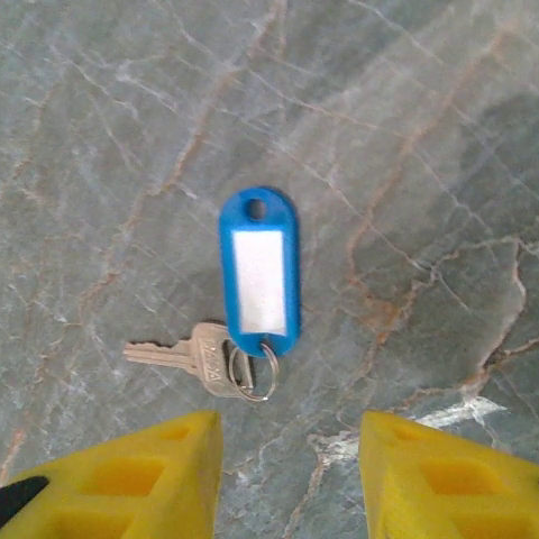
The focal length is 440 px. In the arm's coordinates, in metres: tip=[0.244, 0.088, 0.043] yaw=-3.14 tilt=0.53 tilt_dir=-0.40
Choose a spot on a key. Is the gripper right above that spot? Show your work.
Key: pixel (199, 357)
Spot straight below the gripper: (344, 371)
Error right in the picture ≈ -0.047 m
Error up in the picture ≈ -0.006 m, after correcting for the viewing angle (in raw pixels, the point is above the landing spot)
Picture right, in the arm's axes = (cos(yaw), sin(yaw)) = (cos(-3.14), sin(-3.14)) = (-1.000, -0.002)
Picture up, in the arm's axes = (-sin(yaw), cos(yaw)) = (0.002, -1.000)
Move = error right * picture right + error up * picture up = -0.047 * (-1.000, -0.002) + (-0.006) * (0.002, -1.000) = (0.047, 0.006) m
New position = tip + move = (0.244, 0.088) + (0.047, 0.006) = (0.291, 0.094) m
Distance to move = sqrt(0.047^2 + 0.006^2) = 0.047 m
Lined up (within 0.02 m)? 0.047 >= 0.02, so no
